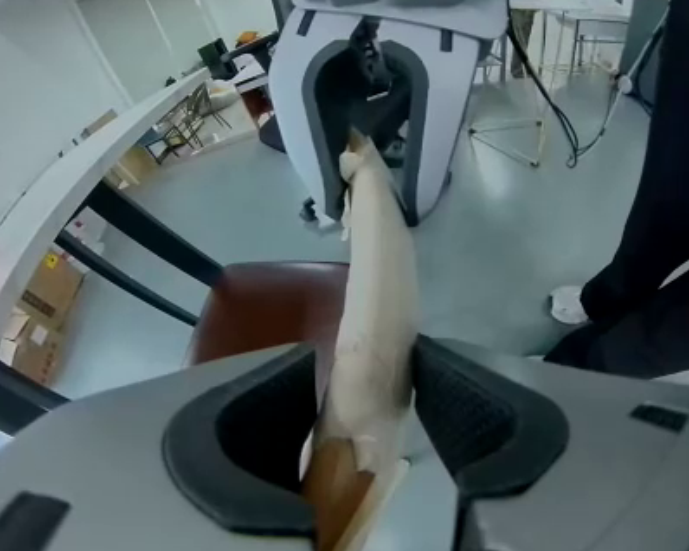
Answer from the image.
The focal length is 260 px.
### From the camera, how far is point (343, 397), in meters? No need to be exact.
0.09 m.

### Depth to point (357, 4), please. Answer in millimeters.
82 mm.

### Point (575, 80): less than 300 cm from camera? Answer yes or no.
Yes.

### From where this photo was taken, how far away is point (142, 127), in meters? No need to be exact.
0.23 m.

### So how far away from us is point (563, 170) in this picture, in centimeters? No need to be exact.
88 cm.

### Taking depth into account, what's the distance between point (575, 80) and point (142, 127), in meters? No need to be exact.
2.56 m.

